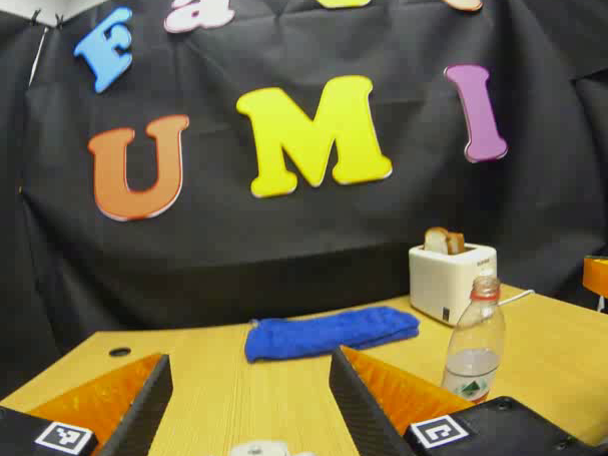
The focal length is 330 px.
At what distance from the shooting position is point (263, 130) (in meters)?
0.720

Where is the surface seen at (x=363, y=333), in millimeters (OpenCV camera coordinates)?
(111, 212, 541)

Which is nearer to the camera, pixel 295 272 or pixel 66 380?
pixel 66 380

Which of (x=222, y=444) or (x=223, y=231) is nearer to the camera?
(x=222, y=444)

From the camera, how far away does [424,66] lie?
0.738 m

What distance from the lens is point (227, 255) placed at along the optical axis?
72.1cm

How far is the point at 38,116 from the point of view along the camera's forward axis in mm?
689

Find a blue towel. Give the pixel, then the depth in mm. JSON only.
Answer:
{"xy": [331, 331], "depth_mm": 562}

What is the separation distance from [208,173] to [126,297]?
42.2 cm

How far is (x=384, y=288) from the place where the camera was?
0.756 metres

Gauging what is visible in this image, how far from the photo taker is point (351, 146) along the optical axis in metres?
0.723

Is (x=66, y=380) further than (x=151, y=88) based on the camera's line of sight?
No

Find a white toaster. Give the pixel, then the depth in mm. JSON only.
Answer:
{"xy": [452, 279], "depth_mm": 555}

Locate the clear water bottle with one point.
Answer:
(474,345)

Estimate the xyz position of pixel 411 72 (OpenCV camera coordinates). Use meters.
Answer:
(0.307, -0.465, 0.738)

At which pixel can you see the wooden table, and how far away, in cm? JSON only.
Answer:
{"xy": [235, 399], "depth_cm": 38.8}

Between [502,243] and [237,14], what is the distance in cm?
102.4

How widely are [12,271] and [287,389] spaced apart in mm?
801

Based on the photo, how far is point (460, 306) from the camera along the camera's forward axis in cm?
53.5

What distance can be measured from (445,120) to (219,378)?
0.814 meters

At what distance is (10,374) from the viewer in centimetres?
49.8
